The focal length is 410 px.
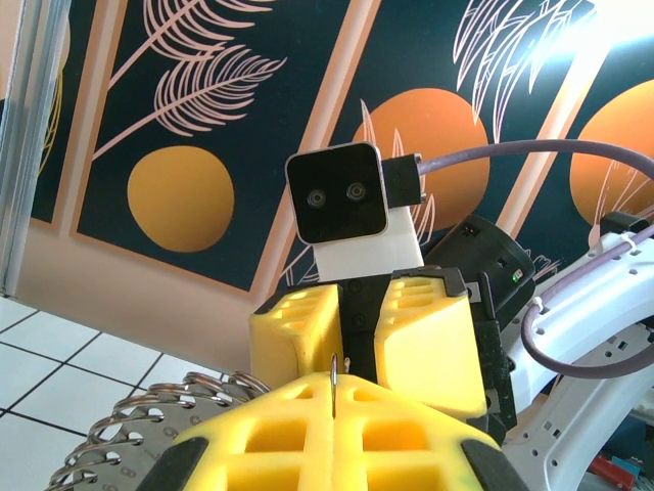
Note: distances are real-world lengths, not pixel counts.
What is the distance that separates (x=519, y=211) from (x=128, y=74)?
2.180 ft

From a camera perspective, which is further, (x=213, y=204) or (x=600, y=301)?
(x=213, y=204)

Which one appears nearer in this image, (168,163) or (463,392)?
(463,392)

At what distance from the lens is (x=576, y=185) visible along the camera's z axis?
66.5 centimetres

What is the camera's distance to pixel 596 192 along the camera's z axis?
0.669m

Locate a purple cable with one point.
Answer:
[512,148]

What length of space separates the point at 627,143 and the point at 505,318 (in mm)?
579

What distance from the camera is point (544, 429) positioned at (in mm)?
404

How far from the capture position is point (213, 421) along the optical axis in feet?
0.228

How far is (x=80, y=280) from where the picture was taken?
2.287 ft

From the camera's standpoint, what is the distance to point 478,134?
2.107 feet

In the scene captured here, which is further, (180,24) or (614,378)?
(180,24)

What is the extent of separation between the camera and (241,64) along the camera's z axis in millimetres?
614

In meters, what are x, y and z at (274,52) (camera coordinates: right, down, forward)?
(-0.077, -0.295, 0.610)

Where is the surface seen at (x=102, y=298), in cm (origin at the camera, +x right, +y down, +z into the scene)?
(-38.8, 8.8, 70.1)

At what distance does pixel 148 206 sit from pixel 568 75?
0.701m

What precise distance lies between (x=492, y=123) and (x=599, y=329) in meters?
0.417

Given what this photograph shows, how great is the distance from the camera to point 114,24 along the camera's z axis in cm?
59.8
